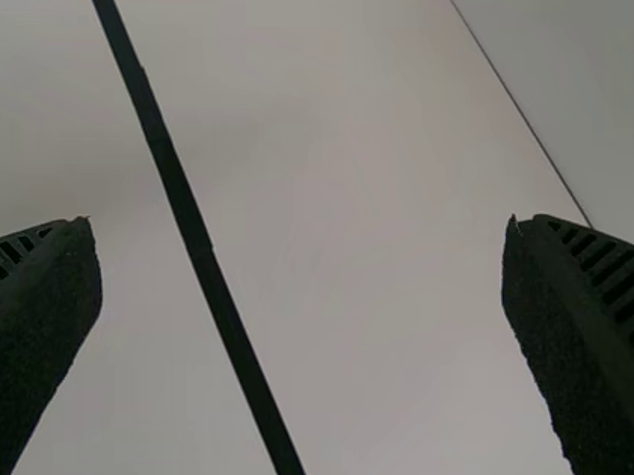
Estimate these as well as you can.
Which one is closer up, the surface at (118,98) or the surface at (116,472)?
the surface at (116,472)

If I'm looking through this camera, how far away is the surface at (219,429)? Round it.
~0.43 m

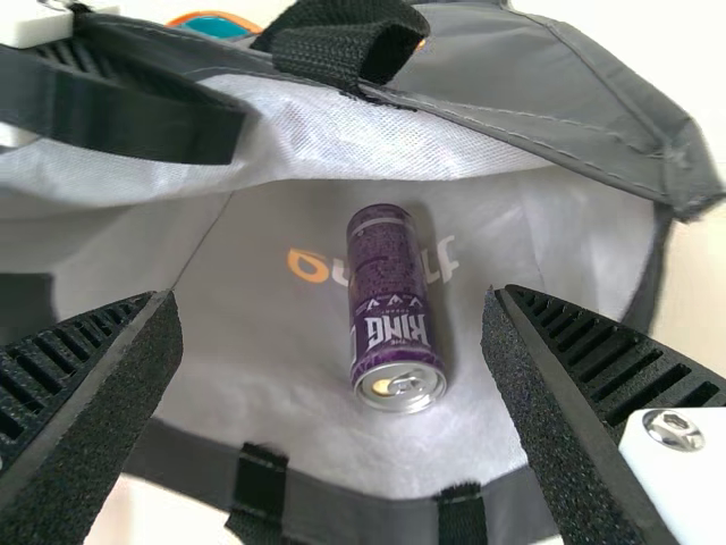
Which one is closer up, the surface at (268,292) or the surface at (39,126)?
the surface at (39,126)

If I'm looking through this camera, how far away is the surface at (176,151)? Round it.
~0.15 m

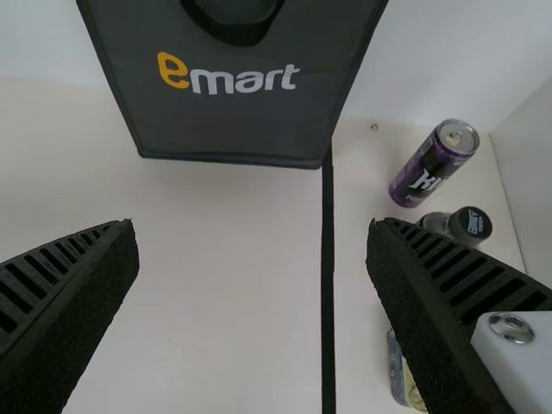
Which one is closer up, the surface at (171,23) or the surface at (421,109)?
the surface at (171,23)

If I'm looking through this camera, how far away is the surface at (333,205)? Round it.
~0.53 m

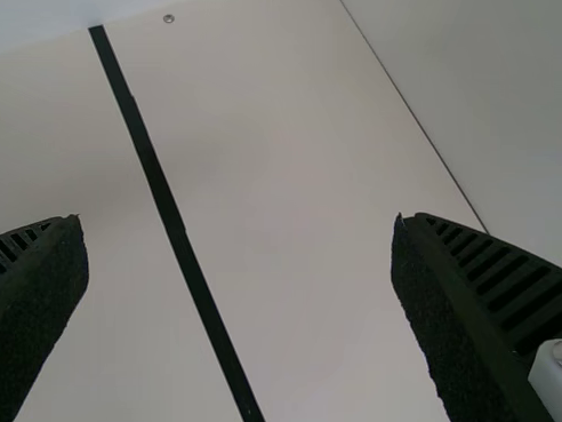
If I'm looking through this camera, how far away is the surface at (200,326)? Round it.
~0.44 m

